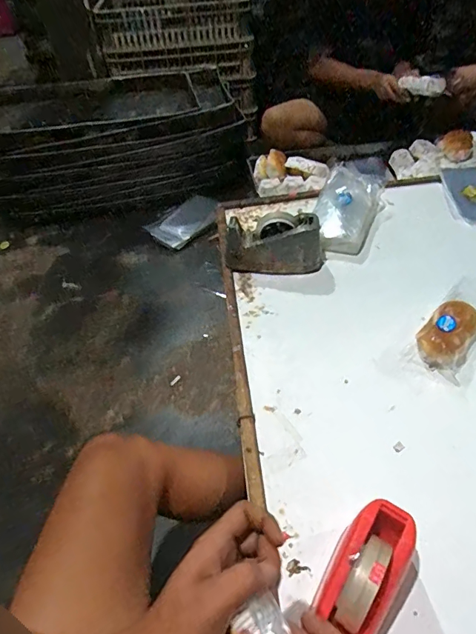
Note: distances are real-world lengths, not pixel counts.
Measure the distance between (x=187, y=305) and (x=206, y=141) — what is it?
628mm

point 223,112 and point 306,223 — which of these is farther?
point 223,112

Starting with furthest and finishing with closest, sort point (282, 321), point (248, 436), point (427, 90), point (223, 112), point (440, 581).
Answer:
point (223, 112)
point (427, 90)
point (282, 321)
point (248, 436)
point (440, 581)

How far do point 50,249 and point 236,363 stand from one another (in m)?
1.02

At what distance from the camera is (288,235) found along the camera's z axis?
2.875 feet

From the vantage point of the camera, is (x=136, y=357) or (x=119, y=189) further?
(x=119, y=189)

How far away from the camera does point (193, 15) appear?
1515mm

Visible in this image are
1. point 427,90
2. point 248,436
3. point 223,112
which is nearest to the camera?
point 248,436

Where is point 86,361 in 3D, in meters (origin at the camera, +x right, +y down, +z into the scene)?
(-0.420, 0.124, 1.170)

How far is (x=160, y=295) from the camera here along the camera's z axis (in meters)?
1.37

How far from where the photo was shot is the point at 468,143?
1.32 metres

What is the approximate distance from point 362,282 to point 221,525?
0.68m

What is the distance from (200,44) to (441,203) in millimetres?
1149

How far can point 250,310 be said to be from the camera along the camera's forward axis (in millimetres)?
858

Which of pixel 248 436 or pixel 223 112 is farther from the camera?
pixel 223 112

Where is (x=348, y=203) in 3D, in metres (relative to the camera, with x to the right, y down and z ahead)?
(0.262, -0.269, 0.997)

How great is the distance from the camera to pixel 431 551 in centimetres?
54.7

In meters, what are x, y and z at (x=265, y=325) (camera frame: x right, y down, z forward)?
(0.054, 0.017, 0.839)

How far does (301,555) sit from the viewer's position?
555 millimetres

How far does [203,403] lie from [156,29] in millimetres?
1378

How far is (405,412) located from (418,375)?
7.7 centimetres

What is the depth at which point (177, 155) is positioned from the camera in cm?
150.5

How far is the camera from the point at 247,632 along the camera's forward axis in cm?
28.5
